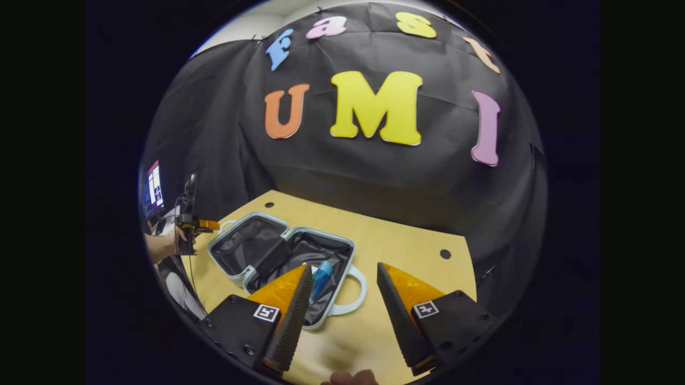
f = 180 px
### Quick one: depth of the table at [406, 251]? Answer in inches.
Looks like 23.5 inches.

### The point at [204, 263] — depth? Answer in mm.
Depth: 475 millimetres.

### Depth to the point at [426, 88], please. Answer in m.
Its depth is about 0.431 metres.

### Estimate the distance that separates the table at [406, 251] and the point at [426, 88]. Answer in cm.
Straight line: 69.3 centimetres.

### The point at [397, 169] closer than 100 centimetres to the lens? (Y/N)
Y.

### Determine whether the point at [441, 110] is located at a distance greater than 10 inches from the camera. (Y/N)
Y.

